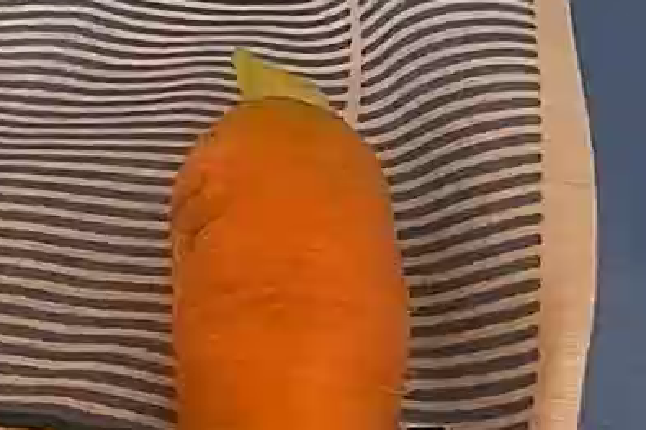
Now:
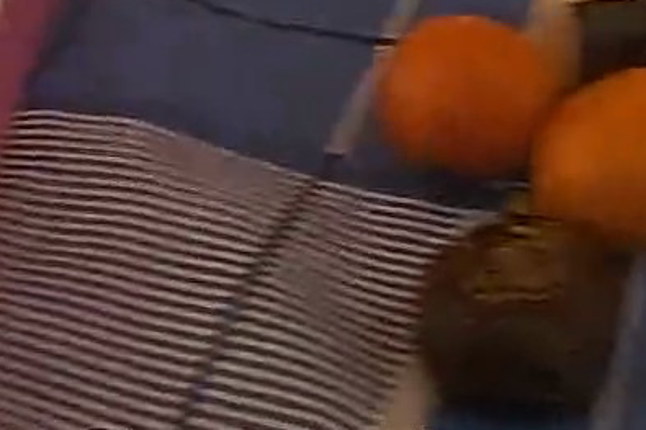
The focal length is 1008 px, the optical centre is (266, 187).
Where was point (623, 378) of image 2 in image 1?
out of view
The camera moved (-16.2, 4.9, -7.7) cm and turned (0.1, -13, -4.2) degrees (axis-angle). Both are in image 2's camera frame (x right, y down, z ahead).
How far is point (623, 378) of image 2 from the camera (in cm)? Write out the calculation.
In image 1: out of view, so can't triangulate
Depth ≈ 19.0 cm
